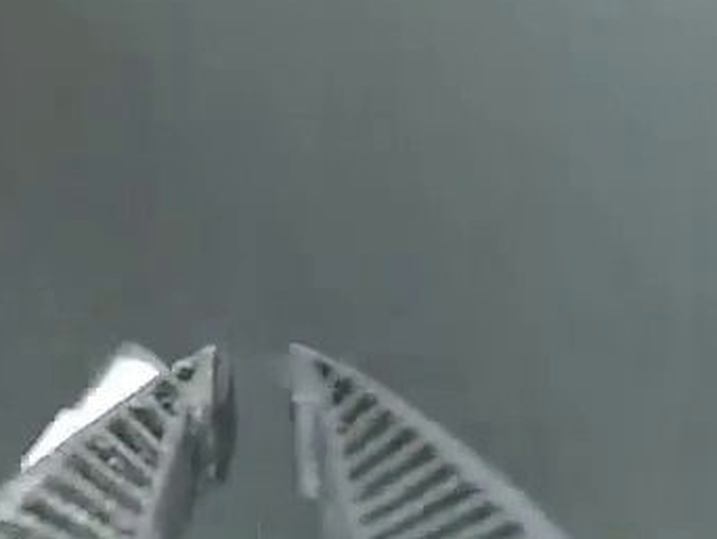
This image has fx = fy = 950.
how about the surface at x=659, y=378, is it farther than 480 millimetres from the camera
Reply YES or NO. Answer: NO
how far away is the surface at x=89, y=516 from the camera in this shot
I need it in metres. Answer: The surface at x=89, y=516 sits about 0.096 metres away.
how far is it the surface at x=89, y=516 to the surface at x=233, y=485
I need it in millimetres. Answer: approx 186 millimetres
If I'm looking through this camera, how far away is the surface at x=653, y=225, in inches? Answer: It's roughly 16.1 inches from the lens.
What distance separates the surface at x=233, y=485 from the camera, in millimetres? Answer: Estimated at 279 millimetres.
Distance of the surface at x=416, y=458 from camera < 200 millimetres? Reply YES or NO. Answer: YES
